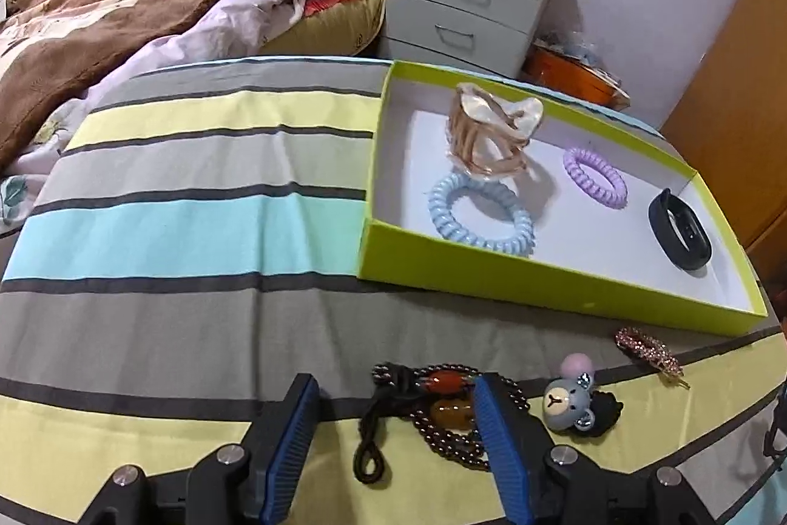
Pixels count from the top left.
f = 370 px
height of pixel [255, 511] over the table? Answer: Its height is 45 mm.
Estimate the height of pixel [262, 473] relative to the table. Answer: Its height is 41 mm.
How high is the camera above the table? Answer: It's 128 mm up.
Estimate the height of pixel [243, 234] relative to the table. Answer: Its height is 0 mm.
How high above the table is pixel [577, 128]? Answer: Its height is 19 mm.
